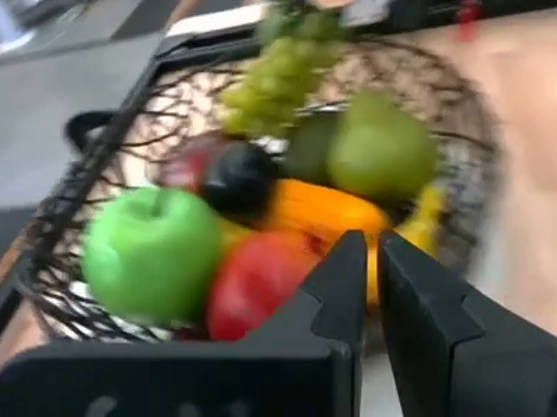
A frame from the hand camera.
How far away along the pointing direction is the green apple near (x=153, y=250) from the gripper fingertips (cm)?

11.3 cm.

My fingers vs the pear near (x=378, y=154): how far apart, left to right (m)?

Right 0.021 m.

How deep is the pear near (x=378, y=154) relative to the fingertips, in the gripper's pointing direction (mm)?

189 mm.

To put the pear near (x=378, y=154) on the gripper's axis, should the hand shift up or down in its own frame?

Down.

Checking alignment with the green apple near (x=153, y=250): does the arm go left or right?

Left.

